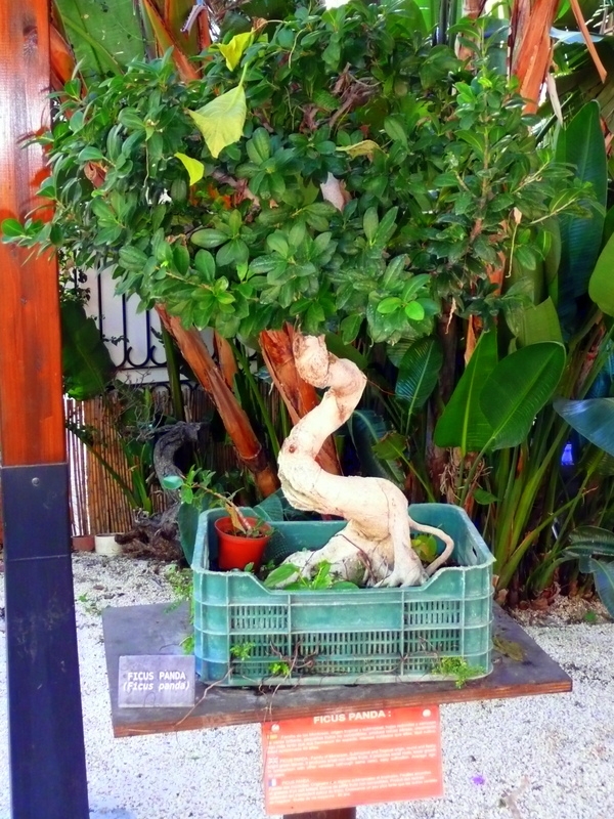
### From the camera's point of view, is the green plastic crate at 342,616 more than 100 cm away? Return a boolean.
true

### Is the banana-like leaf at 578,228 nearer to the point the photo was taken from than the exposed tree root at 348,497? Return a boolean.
false

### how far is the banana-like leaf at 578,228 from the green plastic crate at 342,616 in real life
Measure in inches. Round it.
around 60 in

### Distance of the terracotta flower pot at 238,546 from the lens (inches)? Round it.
around 83 in

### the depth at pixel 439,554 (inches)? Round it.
around 86 in

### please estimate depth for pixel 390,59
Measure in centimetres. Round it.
around 190 cm

